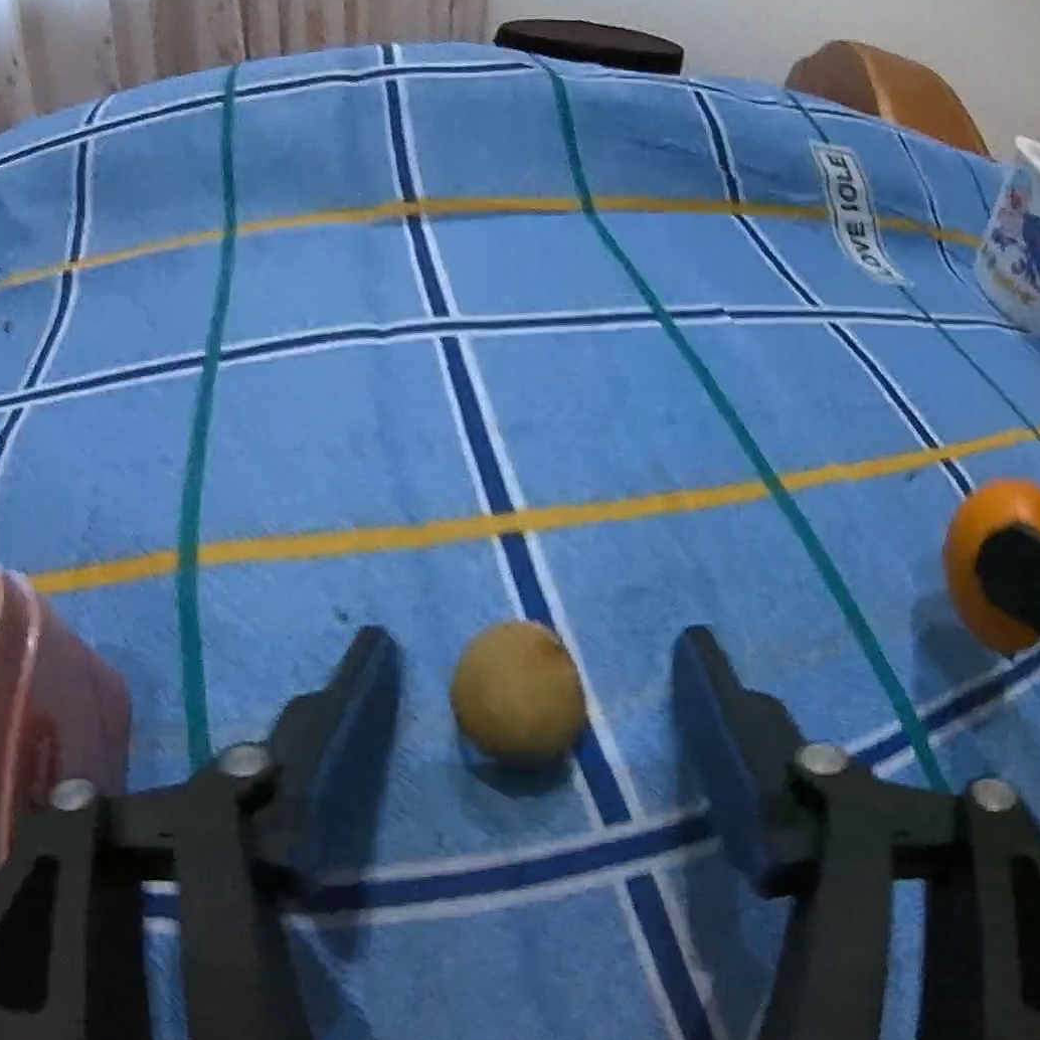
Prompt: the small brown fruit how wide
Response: About 2.4 cm

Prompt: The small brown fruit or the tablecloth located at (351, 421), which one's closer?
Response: The small brown fruit

